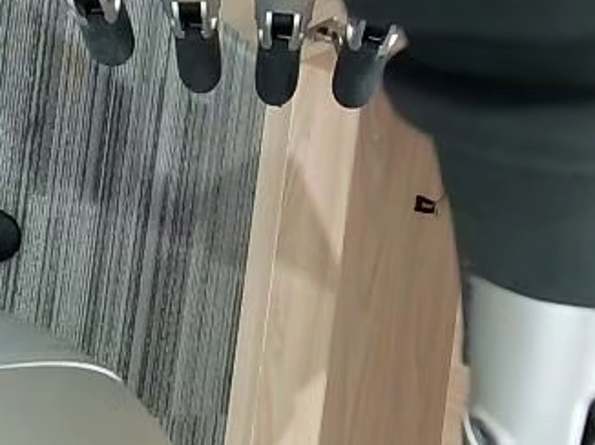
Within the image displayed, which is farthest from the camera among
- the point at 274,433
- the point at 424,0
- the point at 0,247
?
the point at 274,433

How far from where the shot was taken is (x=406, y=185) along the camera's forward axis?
2.642ft

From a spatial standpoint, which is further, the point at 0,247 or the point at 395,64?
the point at 0,247

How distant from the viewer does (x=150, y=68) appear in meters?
0.655

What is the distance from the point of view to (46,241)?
23.55 inches

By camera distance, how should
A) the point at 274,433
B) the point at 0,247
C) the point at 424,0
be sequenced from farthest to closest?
the point at 274,433
the point at 0,247
the point at 424,0

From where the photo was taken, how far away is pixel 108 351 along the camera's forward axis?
2.109 ft

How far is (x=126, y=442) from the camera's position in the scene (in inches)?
5.31

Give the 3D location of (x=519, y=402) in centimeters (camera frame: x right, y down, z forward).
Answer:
(3.0, 2.5, 8.2)

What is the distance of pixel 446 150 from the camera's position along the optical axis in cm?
7.2

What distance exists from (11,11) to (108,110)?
0.441ft

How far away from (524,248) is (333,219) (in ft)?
2.200

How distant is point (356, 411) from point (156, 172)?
0.412m

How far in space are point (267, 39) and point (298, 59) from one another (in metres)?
0.014

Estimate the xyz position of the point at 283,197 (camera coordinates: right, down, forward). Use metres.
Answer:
(-0.016, -0.029, 0.704)

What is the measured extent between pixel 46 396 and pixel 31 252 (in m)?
0.496

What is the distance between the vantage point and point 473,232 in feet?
0.250

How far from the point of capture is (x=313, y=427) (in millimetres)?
737

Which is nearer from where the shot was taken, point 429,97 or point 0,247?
point 429,97

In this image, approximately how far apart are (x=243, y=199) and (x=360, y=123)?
179 millimetres

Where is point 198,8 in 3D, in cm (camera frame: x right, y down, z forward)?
(-2.8, -6.1, 16.4)

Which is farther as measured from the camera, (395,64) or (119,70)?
(119,70)

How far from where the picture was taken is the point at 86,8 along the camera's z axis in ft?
0.469
